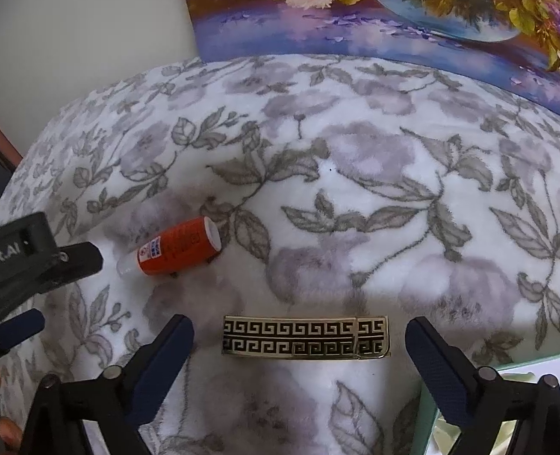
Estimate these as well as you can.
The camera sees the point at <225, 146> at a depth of 7.9 inches.
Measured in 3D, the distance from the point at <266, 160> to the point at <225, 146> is 2.0 inches.
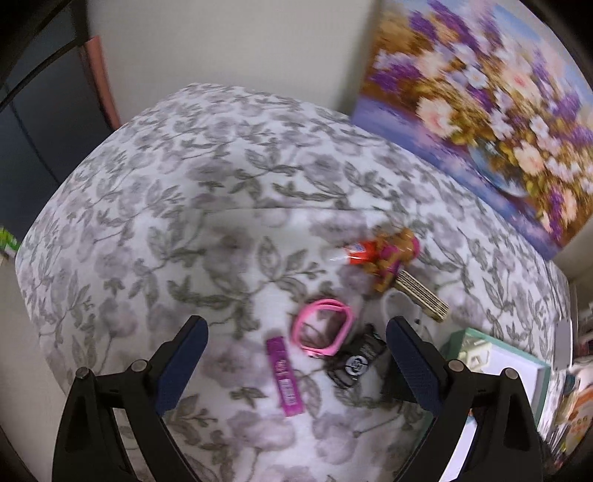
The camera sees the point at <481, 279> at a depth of 10.1 inches.
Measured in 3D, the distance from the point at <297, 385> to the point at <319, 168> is 11.3 inches.
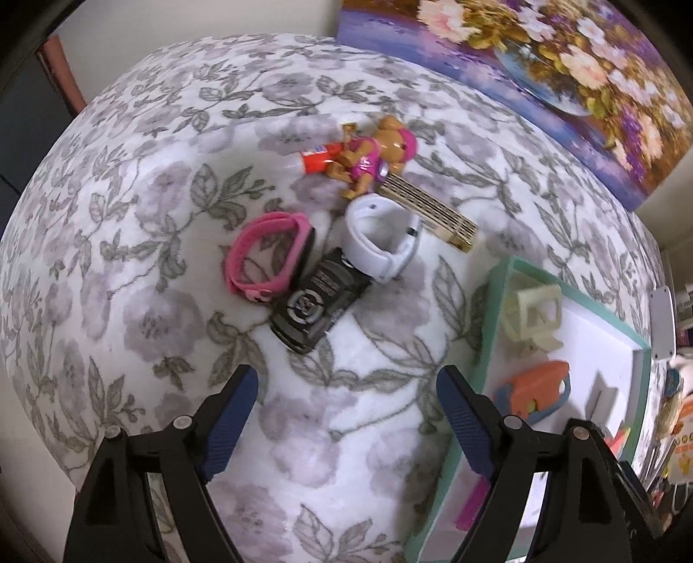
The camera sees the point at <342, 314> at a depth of 6.5 inches.
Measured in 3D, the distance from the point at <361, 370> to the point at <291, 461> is 3.0 inches.
